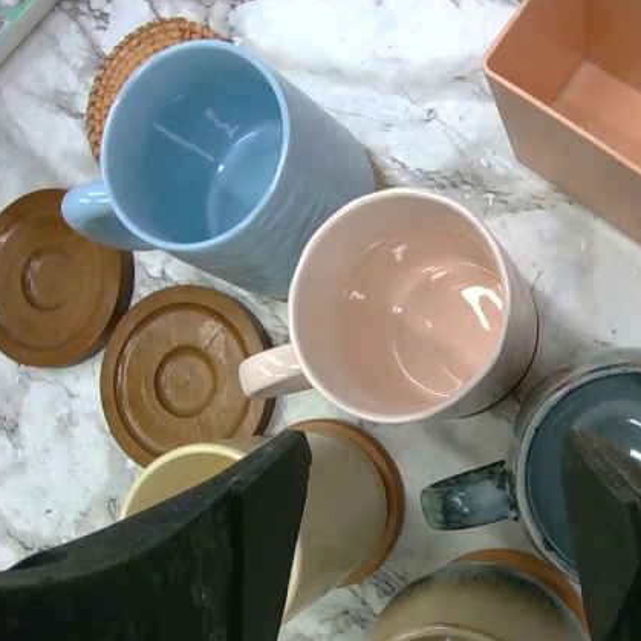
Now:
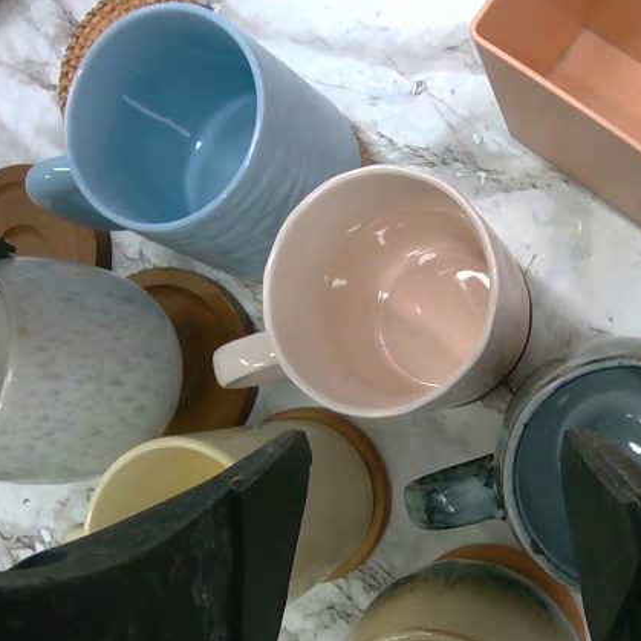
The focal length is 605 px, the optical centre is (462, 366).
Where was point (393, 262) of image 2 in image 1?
[408, 278]
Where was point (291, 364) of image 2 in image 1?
[314, 374]
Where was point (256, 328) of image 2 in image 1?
[273, 342]
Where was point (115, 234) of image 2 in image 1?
[138, 254]
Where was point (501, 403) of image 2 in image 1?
[509, 413]
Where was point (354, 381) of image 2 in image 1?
[372, 391]
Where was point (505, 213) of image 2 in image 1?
[512, 232]
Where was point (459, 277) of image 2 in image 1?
[469, 293]
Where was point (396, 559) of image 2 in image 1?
[409, 564]
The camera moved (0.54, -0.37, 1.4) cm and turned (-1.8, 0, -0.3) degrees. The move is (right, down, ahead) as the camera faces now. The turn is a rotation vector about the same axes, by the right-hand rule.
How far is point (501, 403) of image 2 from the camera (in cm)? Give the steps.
Match in image 1: (509, 413)
Lens distortion: small
Corrected for the turn = (509, 413) rotated by (1.8, 0, 0.3) degrees = (509, 394)
Shift in y = 394 − 403 = -9 px, too small to triangulate
Estimated depth ≈ 29.4 cm
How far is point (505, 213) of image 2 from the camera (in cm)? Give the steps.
Match in image 1: (512, 232)
Lens distortion: small
Corrected for the turn = (512, 232) rotated by (1.8, 0, 0.3) degrees = (513, 212)
Shift in x = 513 − 505 = 8 px, too small to triangulate
Estimated depth ≈ 29.5 cm
